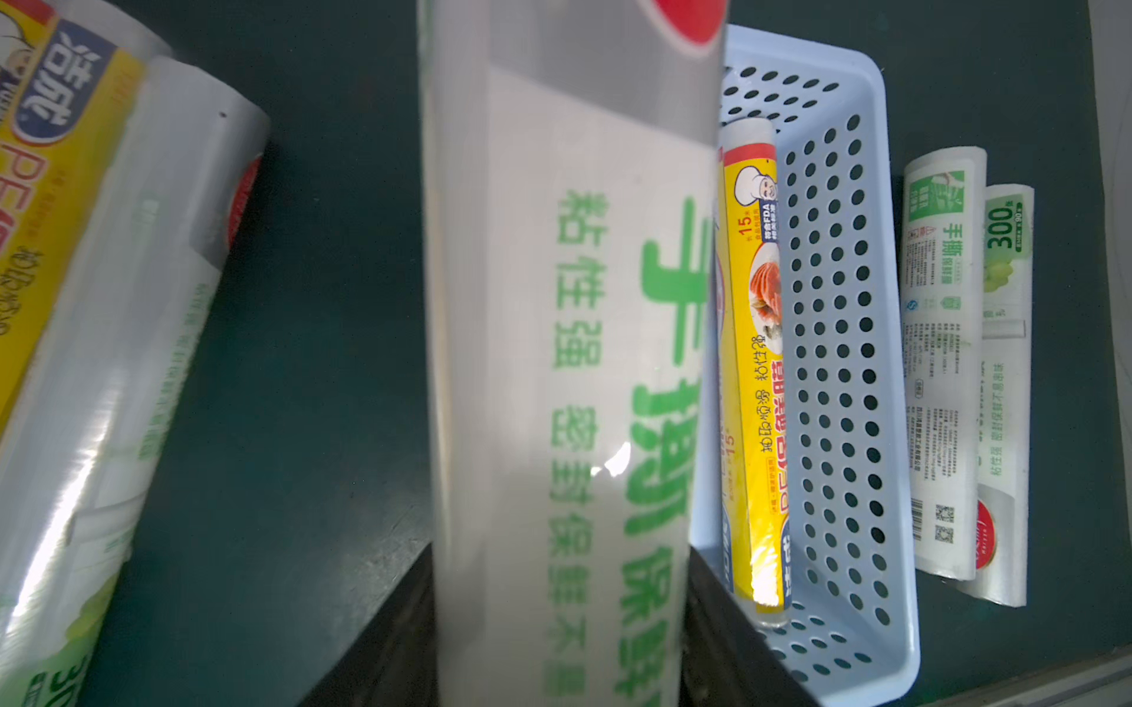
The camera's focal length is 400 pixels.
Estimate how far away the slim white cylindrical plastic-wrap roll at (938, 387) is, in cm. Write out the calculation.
Physical span ≈ 30.1 cm
Edges: (934, 573), (944, 149)
Apparent span = √((944 - 934)² + (573 - 149)²) = 424 px
Depth = focal length · physical span / apparent span = 400 · 30.1 / 424 = 28.4 cm
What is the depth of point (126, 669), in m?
0.200
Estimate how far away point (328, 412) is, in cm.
22.8
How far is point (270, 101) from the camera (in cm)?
22.7
